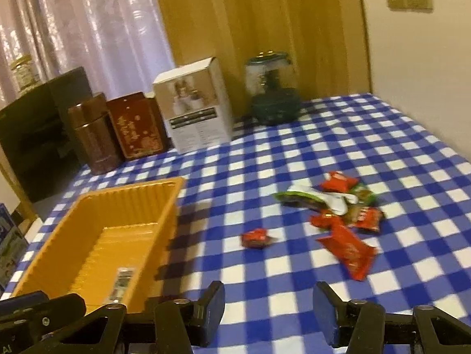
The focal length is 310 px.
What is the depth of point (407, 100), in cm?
61.4
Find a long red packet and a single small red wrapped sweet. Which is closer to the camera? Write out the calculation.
Long red packet: pixel (347, 253), depth ≈ 31.9 cm
Single small red wrapped sweet: pixel (255, 239), depth ≈ 37.8 cm
Depths: 31.9 < 37.8
Closer to the camera: long red packet
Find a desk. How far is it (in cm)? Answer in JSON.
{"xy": [454, 161], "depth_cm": 45.0}
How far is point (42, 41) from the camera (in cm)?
112.9
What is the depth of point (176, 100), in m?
0.614
